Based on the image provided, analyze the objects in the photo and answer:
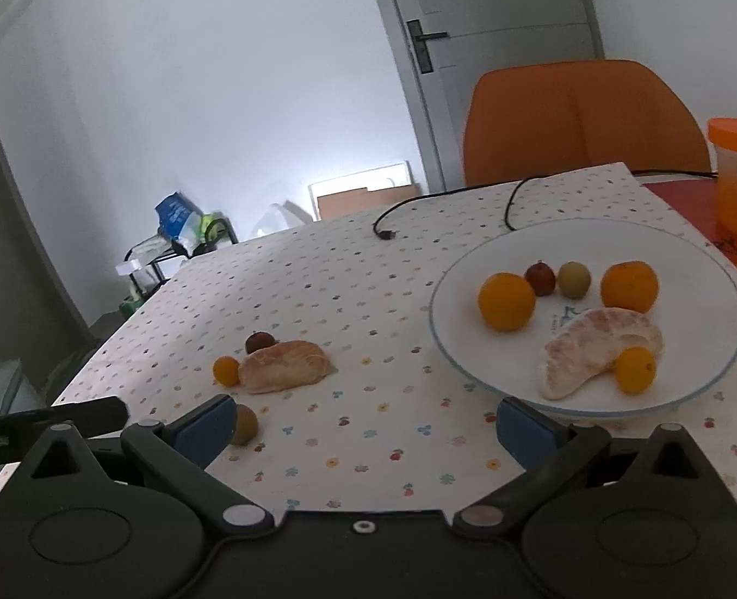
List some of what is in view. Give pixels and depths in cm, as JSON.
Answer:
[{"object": "green fruit", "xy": [575, 280], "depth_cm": 26.3}, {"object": "white plate", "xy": [706, 268], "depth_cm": 20.6}, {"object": "red plum", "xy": [539, 278], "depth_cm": 27.9}, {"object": "citrus segment", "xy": [597, 351], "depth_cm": 20.6}, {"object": "small orange fruit", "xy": [635, 370], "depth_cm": 18.0}]

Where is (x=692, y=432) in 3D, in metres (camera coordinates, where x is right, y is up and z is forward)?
(0.171, -0.070, 0.154)

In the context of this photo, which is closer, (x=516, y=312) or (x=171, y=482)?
(x=171, y=482)

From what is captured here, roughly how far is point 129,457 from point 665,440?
0.385 ft

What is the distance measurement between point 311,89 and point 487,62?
75.6cm

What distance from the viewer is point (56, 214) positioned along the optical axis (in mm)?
2094

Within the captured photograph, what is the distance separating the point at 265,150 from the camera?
69.44 inches

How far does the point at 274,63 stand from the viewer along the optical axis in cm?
153.5

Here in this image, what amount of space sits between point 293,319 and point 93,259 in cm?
259.2

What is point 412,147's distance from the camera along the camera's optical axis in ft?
5.464

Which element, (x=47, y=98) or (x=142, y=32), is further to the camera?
(x=47, y=98)

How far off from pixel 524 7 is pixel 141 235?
229.6 cm

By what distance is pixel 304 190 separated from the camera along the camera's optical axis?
1843 mm

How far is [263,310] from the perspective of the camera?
1.315 ft

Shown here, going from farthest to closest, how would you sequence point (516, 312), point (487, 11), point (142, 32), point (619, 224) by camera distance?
point (142, 32), point (487, 11), point (619, 224), point (516, 312)

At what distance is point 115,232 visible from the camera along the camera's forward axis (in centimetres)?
211.6

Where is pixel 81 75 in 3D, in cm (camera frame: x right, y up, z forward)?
(-161.3, 126.7, 159.0)

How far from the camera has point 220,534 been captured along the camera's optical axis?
0.051 metres
